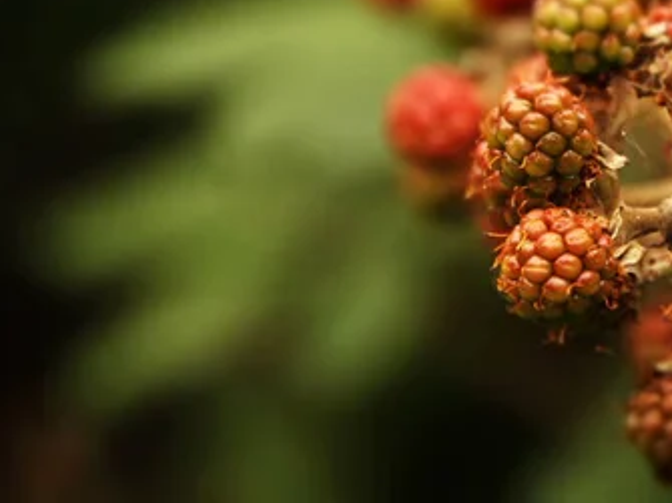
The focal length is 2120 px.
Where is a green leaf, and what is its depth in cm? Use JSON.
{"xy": [263, 43], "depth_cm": 29.3}
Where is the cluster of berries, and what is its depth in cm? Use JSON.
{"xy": [662, 91], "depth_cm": 18.4}
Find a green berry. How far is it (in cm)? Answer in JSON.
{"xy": [586, 23], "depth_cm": 18.4}
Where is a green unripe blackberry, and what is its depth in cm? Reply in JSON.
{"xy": [540, 139], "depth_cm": 17.6}
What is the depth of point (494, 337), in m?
0.35
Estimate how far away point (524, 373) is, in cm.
36.4
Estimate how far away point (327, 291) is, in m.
0.32
